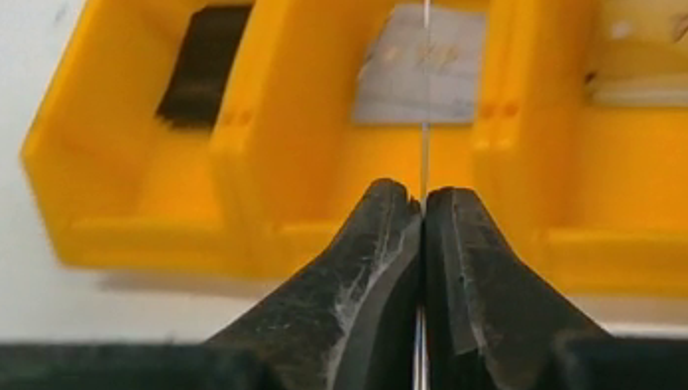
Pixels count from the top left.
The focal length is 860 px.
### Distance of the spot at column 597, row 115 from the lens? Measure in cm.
39.4

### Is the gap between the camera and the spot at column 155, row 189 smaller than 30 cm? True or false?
false

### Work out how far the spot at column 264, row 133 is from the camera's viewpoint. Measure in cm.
38.8

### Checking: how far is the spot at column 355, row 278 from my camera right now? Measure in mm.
101

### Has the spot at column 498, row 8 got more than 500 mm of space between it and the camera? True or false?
false

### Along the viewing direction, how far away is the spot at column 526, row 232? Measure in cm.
33.4

